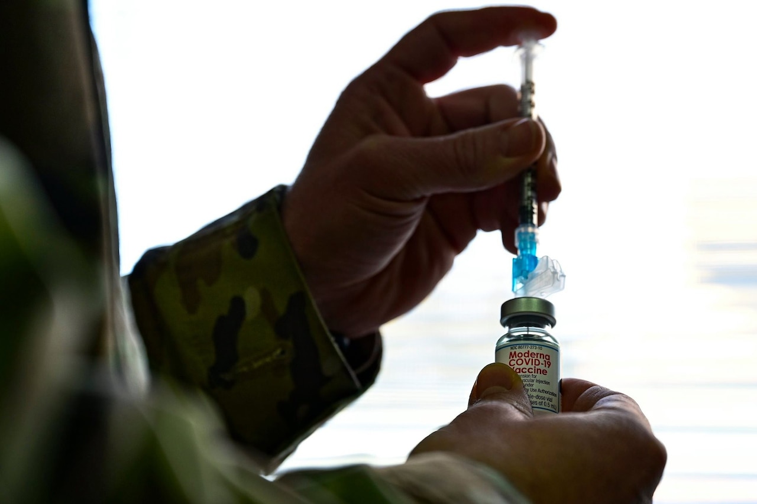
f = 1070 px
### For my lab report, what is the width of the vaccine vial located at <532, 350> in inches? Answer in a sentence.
I'd put it at 1.0 inches.

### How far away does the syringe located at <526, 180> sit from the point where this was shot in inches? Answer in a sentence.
The camera is 20.7 inches from the syringe located at <526, 180>.

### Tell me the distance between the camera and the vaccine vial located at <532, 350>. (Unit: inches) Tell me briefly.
Approximately 15.5 inches.

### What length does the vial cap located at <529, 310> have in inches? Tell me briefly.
0.8 inches end to end.

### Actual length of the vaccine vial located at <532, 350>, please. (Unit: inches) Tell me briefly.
Roughly 1.8 inches.

